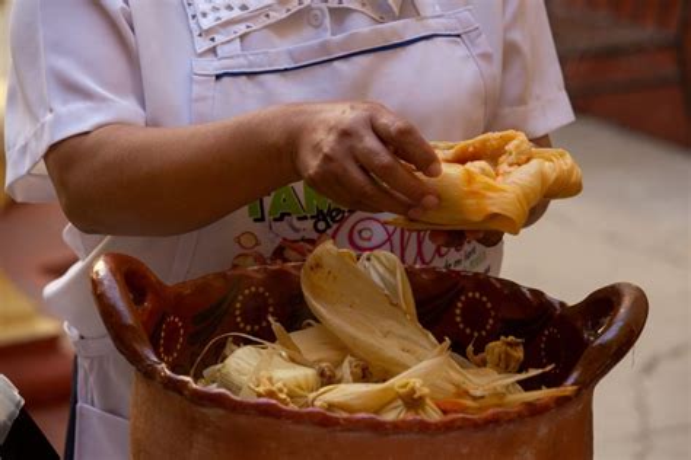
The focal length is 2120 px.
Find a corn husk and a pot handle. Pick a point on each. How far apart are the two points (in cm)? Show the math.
Corn husk: pixel (494, 182), depth ≈ 176.8 cm
Pot handle: pixel (129, 306), depth ≈ 171.9 cm
Gap in the image plane ≈ 31.7 cm
Depth gap = 176.8 − 171.9 = 4.9 cm
Total distance = √(gap in the image plane² + depth gap²) = √(31.7² + 4.9²) = 32.1 cm
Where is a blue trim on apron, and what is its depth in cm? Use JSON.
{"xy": [341, 57], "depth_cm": 199.5}
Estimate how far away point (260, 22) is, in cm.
197.1
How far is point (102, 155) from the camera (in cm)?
187.8
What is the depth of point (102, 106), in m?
1.896
